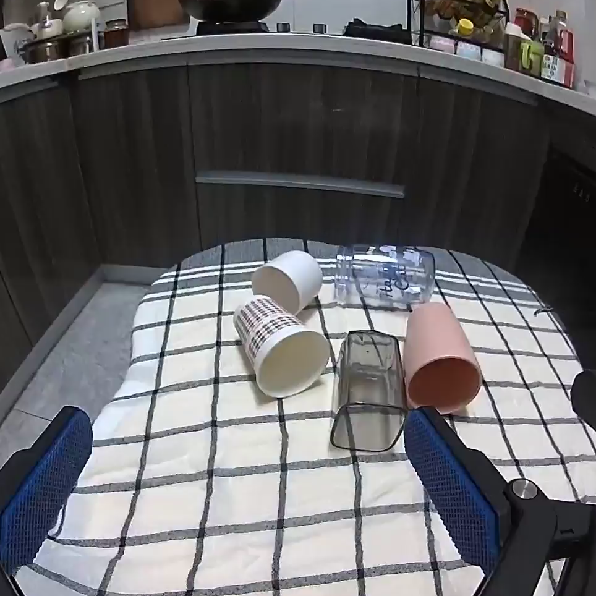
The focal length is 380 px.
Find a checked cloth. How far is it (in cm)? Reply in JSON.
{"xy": [216, 544], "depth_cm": 23.9}
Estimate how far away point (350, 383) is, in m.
0.289
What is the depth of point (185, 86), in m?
0.891
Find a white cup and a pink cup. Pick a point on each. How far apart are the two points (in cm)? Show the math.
White cup: pixel (288, 355), depth ~ 33.3 cm
Pink cup: pixel (442, 377), depth ~ 33.6 cm
Offset across the image ~ 16.0 cm
Depth offset = 33.6 - 33.3 = 0.3 cm
Straight-line distance = sqrt(offset across the image**2 + depth offset**2) = sqrt(16.0**2 + 0.3**2) = 16.0 cm
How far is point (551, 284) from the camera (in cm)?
76.3
